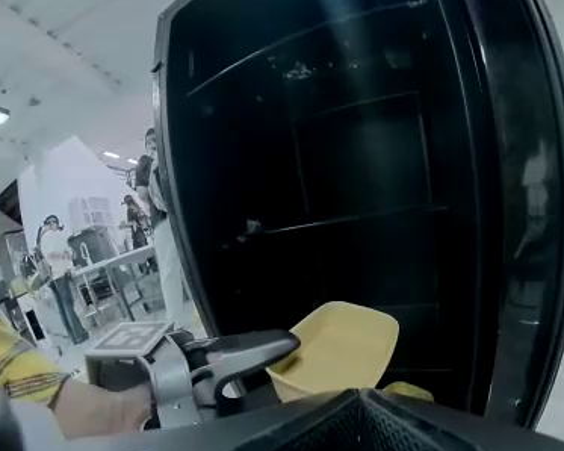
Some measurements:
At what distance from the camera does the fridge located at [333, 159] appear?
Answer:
392 mm
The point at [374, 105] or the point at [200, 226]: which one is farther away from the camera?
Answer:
the point at [374, 105]
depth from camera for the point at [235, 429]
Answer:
63 mm
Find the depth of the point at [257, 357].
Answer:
190 mm
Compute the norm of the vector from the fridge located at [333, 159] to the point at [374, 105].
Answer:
110 mm
